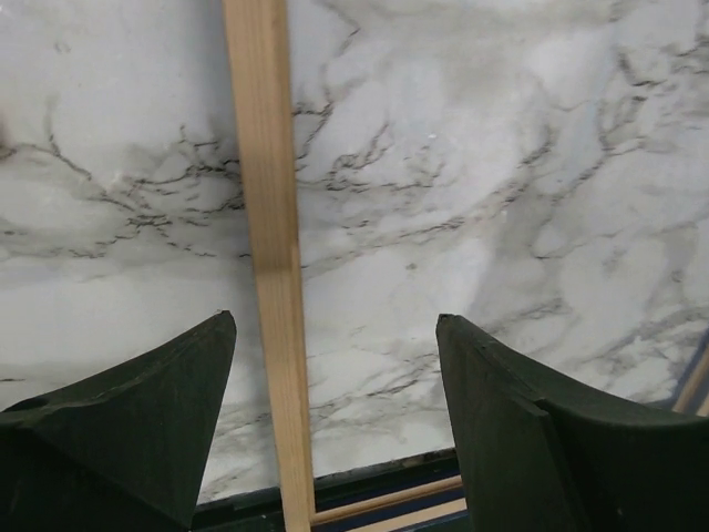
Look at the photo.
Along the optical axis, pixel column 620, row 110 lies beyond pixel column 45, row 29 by 7.0 cm.
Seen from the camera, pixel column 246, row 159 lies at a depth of 14.8 cm.
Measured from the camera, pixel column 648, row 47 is 18.6 cm away.
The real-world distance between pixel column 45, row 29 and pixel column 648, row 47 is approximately 22.7 cm.
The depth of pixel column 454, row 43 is 16.3 cm.
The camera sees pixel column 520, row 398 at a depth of 8.1 cm.
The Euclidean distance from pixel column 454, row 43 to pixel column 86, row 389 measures 16.2 cm.
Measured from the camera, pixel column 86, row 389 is 8.3 cm away.
